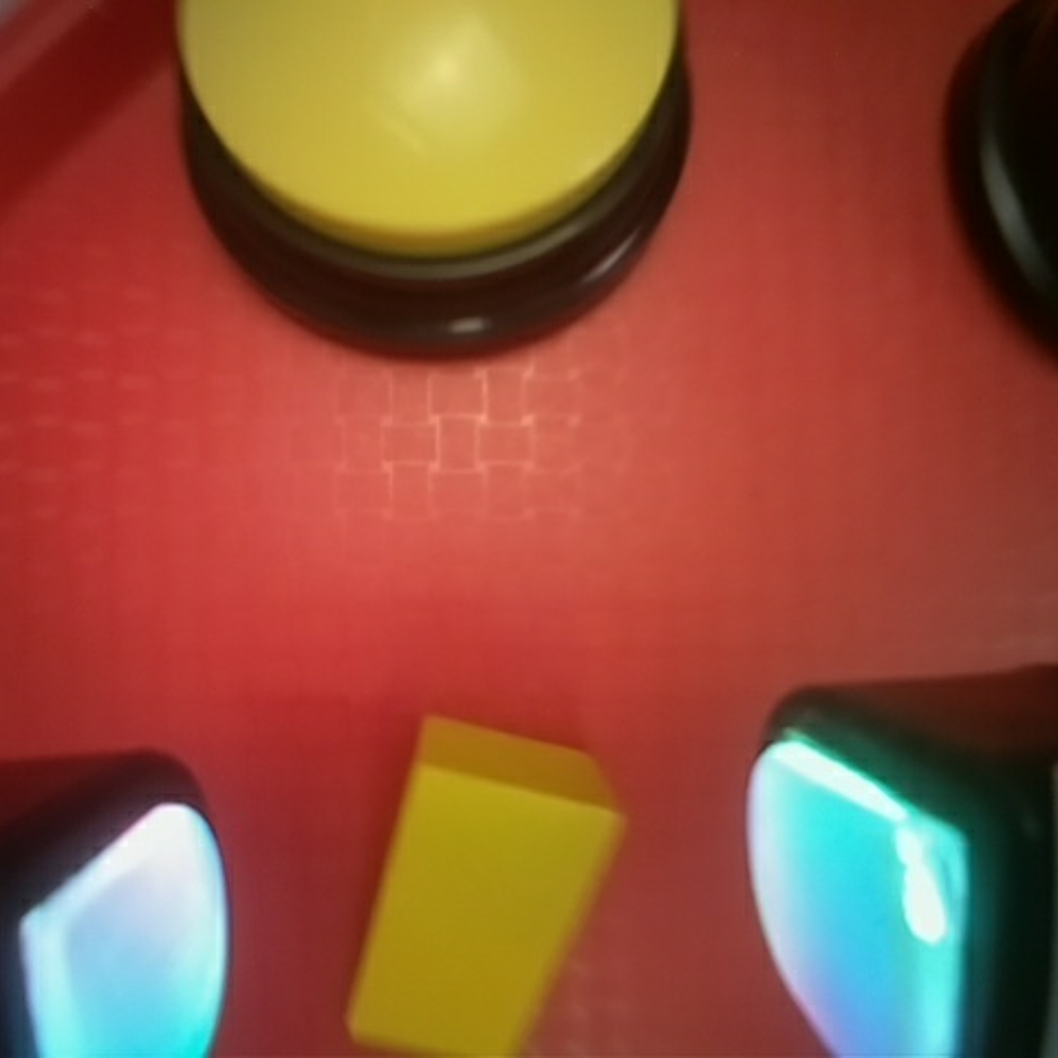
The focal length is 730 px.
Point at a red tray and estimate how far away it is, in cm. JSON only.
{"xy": [133, 512], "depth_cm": 12.6}
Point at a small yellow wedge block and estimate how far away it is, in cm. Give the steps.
Pixel: (505, 838)
Edge pixels: (385, 875), (581, 926)
Apparent size = √((581 - 385)² + (926 - 875)²) = 203 px
True size ≈ 3.1 cm
Distance = focal length × true size / apparent size = 730 × 3.1 / 203 = 11.1 cm
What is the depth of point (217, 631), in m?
0.127
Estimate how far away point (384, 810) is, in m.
0.128
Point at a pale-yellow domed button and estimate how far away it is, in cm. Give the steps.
Pixel: (413, 126)
Edge pixels: (214, 127), (640, 127)
Apparent size = 640 - 214 = 426 px
True size ≈ 6.0 cm
Distance = focal length × true size / apparent size = 730 × 6.0 / 426 = 10.3 cm
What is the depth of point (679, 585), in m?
0.131
